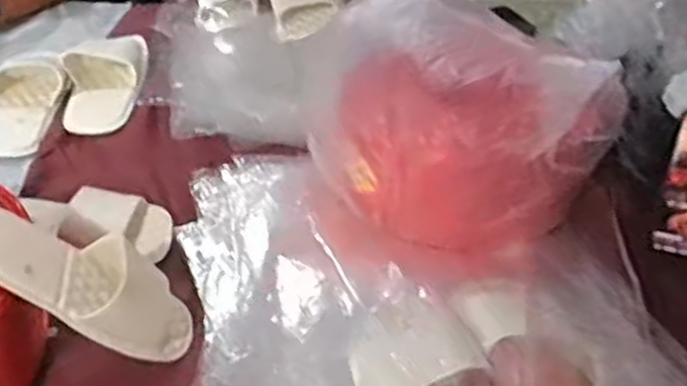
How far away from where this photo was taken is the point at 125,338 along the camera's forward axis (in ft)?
2.17

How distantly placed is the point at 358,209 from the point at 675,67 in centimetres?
43.5

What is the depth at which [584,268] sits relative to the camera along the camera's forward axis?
0.78 meters

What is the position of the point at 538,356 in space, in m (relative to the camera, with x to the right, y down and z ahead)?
(0.152, 0.128, 0.624)

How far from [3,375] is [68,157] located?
408 mm

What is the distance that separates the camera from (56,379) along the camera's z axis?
0.66 metres

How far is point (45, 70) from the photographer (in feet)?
3.78

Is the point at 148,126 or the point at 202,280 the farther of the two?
the point at 148,126

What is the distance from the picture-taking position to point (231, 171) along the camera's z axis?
2.962 ft

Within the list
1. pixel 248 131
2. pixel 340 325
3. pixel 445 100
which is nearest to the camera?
pixel 340 325

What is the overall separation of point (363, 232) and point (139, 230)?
25.3cm

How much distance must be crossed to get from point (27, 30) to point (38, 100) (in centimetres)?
31.2

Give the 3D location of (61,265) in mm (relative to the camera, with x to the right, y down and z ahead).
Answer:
(-253, 65, 668)

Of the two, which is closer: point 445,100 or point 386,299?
point 386,299

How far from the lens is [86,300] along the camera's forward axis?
667 millimetres

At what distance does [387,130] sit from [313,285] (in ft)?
0.60

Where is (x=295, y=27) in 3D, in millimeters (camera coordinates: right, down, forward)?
(-74, -255, 1174)

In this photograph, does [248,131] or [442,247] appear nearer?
[442,247]

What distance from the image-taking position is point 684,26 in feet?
3.19

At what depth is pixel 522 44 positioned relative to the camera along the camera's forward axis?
2.836 ft

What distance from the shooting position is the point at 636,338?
0.71 m

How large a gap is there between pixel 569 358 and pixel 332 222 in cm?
32.8

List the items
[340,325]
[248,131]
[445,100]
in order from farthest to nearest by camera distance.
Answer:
[248,131]
[445,100]
[340,325]
